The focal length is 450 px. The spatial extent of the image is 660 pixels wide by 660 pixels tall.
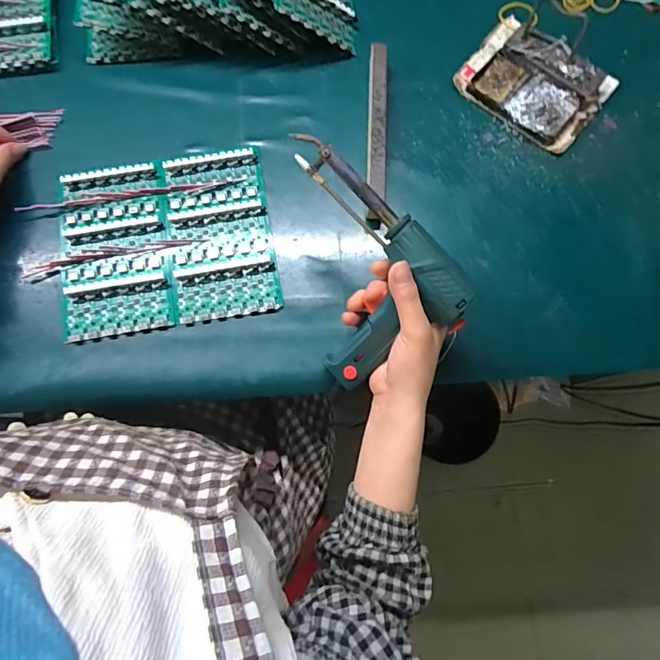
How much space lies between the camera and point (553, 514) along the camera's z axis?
1.024 metres

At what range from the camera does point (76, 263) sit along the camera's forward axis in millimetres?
446

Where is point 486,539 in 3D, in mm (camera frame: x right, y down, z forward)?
(369, 495, 1055)

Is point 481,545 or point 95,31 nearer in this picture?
point 95,31

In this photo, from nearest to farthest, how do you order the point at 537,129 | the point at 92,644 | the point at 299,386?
the point at 92,644, the point at 299,386, the point at 537,129

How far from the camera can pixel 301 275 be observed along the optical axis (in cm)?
45.1

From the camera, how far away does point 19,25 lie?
0.500 metres

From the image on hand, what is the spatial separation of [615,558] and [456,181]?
3.134 ft

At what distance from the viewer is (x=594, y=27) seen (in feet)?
1.696

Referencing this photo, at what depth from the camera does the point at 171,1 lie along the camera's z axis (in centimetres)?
46.4

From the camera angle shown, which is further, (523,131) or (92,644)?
(523,131)

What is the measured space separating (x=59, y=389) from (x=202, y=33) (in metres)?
0.409

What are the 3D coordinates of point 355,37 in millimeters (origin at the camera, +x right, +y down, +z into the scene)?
(29, -339, 519)

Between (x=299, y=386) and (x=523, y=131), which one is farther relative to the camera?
(x=523, y=131)

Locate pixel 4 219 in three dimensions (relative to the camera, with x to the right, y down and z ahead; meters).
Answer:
(-0.336, -0.114, 0.462)

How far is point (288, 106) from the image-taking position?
0.503m

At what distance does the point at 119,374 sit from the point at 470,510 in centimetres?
92.1

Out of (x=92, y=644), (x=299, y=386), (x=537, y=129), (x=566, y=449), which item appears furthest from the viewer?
(x=566, y=449)

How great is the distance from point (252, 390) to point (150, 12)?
1.359ft

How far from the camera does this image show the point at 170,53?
0.513 metres

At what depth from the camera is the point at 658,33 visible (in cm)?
51.5

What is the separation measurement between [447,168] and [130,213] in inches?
13.28

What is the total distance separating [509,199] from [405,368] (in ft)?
0.784
